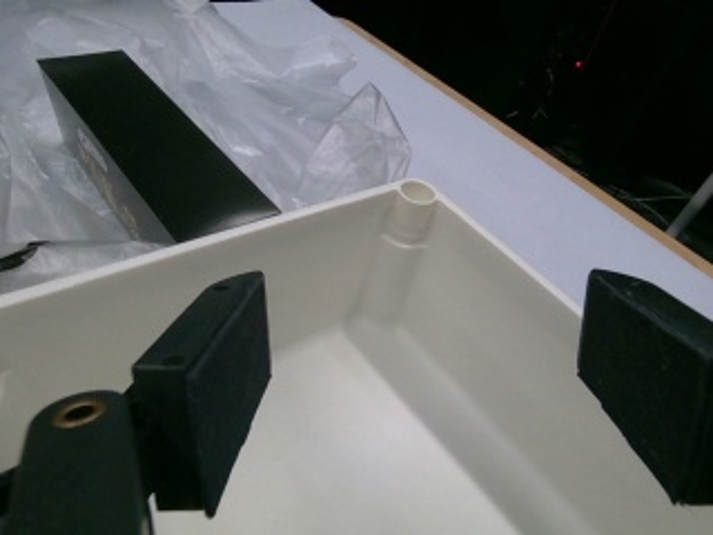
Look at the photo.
With point <145, 322> as zero, what's the depth of point <206, 88> in cm? Spell it out. Answer: Nineteen centimetres
With point <248, 500> as zero, what's the depth of the box at <152, 152> in cm? Spell it out. Answer: Five centimetres
With point <163, 268> as zero, what's the depth of point <624, 181> in cm? Spell it out. Answer: One hundred sixty-four centimetres
With point <36, 388> as zero, what's the depth of point <422, 440> in cm? Spell it out. Answer: Six centimetres
